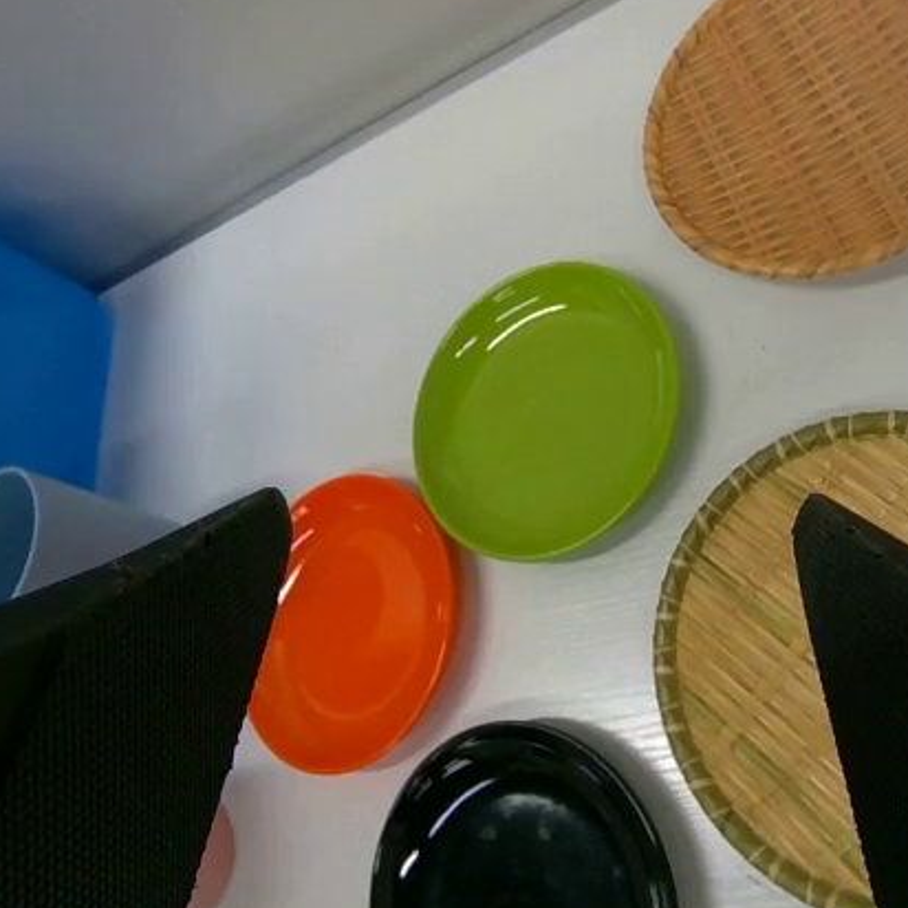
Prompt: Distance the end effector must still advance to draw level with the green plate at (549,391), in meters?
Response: 0.201 meters

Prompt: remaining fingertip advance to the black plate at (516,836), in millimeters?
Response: 13 millimeters

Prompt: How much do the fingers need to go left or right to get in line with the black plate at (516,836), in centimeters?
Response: 1.8 centimeters left

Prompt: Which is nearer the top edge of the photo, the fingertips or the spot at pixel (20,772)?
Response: the fingertips

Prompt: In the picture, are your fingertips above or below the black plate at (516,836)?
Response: above

